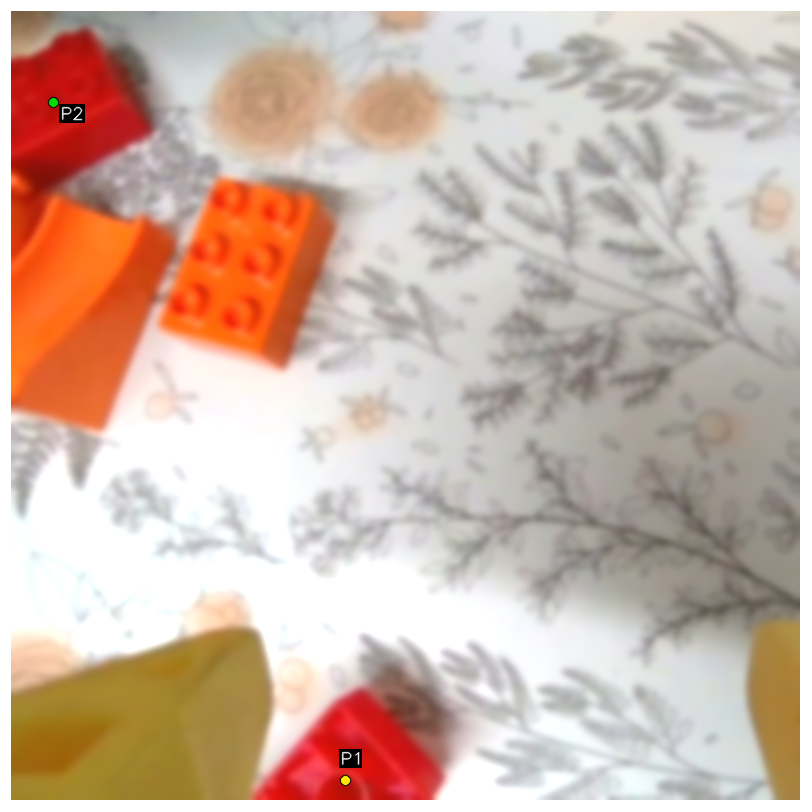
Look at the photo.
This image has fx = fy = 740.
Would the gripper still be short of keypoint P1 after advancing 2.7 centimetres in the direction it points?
Yes
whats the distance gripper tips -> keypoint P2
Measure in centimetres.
22.6
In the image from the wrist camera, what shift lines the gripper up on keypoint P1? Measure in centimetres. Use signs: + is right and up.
(-3.7, -8.4)
